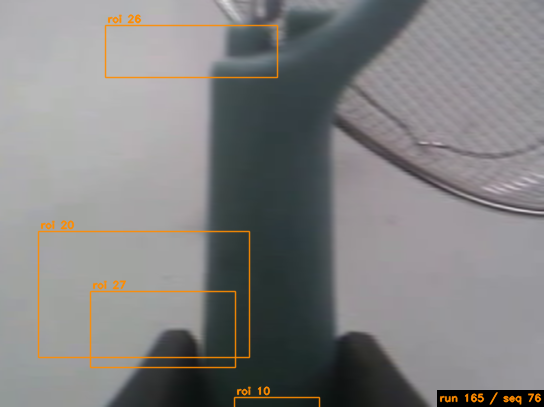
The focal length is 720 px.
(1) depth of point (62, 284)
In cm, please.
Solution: 33.1 centimetres
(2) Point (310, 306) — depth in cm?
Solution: 10.6 centimetres
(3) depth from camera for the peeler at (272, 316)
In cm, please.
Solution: 10.4 centimetres
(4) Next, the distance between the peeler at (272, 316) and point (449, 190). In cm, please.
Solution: 18.3 centimetres
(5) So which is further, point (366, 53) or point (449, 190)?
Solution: Point (449, 190)
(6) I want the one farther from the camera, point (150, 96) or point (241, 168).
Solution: Point (150, 96)
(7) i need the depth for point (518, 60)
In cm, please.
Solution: 37.6 centimetres
